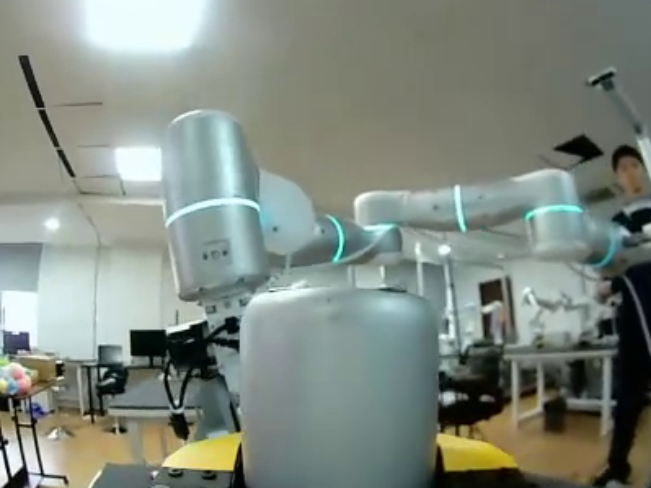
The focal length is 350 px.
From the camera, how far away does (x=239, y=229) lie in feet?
1.015

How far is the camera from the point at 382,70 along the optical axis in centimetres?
208.6

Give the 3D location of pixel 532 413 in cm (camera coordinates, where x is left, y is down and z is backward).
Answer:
(-213.7, 169.3, -277.6)

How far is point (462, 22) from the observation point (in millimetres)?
1600

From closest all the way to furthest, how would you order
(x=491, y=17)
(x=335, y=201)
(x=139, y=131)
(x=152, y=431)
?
(x=491, y=17)
(x=139, y=131)
(x=152, y=431)
(x=335, y=201)

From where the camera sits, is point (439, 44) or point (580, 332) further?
point (580, 332)

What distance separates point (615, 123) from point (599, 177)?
3.897 ft

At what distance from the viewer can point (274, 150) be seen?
9.930 ft

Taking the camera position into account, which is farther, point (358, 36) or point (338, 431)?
point (358, 36)

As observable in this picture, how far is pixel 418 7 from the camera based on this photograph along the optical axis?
1534 millimetres

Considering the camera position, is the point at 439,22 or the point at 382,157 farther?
the point at 382,157

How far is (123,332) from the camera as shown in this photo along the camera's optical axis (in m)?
3.934

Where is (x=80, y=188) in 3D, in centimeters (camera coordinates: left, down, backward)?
(269.5, -70.5, -309.8)

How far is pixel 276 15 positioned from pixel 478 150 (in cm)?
224.8

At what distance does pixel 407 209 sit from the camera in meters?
0.720

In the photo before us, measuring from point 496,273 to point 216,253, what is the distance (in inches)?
230.07

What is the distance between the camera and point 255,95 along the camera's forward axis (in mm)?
2276

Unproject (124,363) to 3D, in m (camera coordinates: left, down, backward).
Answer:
(2.689, 1.475, -3.826)

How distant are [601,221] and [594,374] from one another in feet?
10.664

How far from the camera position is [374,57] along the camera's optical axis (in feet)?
6.431

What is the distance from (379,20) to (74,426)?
4.816 metres

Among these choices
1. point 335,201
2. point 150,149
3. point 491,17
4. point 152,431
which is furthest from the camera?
point 335,201

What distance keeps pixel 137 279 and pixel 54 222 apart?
57.90 inches
